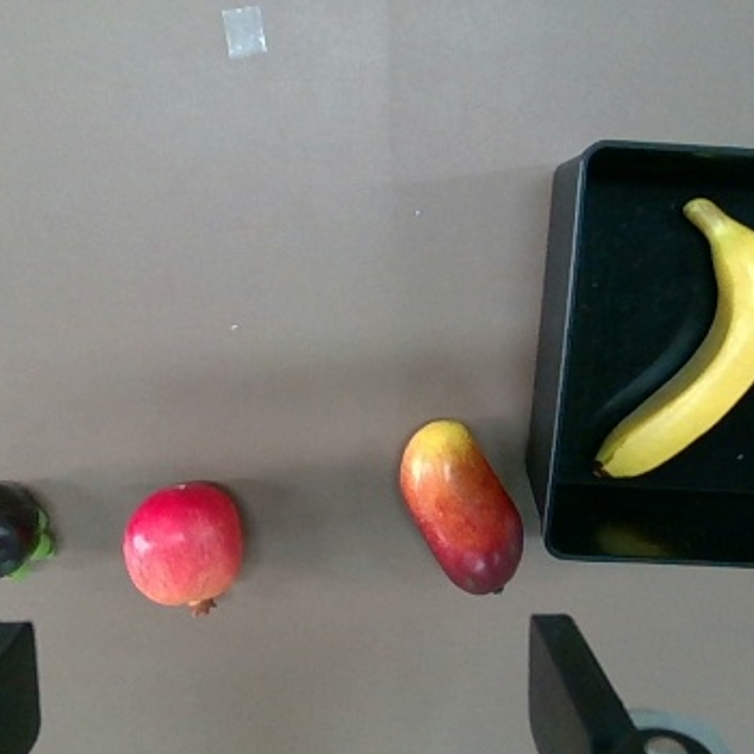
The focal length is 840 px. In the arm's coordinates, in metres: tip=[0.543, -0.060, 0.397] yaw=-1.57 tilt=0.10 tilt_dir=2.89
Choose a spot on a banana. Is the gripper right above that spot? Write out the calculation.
Banana: at (733, 354)
Where the gripper would land: (339, 306)
Offset right in the image ≈ 0.250 m
Offset up in the image ≈ -0.029 m
Image right, in the arm's axes = (cos(yaw), sin(yaw)) = (cos(-1.57), sin(-1.57)) = (0.001, -1.000)
Image up, in the arm's axes = (-sin(yaw), cos(yaw)) = (1.000, 0.001)
Move = offset right · image right + offset up · image up = 0.250 · (0.001, -1.000) + (-0.029) · (1.000, 0.001) = (-0.029, -0.250) m
New position = tip + move = (0.543, -0.060) + (-0.029, -0.250) = (0.514, -0.310) m
Distance to move = √((-0.029)² + (-0.250)²) = 0.252 m
Lined up (within 0.02 m)? 0.252 ≥ 0.02, so no
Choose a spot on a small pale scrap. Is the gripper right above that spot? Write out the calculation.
Small pale scrap: at (244, 33)
Where the gripper would land: (339, 306)
Offset right in the image ≈ -0.057 m
Offset up in the image ≈ 0.176 m
Image right, in the arm's axes = (cos(yaw), sin(yaw)) = (cos(-1.57), sin(-1.57)) = (0.001, -1.000)
Image up, in the arm's axes = (-sin(yaw), cos(yaw)) = (1.000, 0.001)
Move = offset right · image right + offset up · image up = -0.057 · (0.001, -1.000) + 0.176 · (1.000, 0.001) = (0.176, 0.057) m
New position = tip + move = (0.543, -0.060) + (0.176, 0.057) = (0.719, -0.003) m
Distance to move = √(0.176² + 0.057²) = 0.185 m
Lined up (within 0.02 m)? 0.185 ≥ 0.02, so no
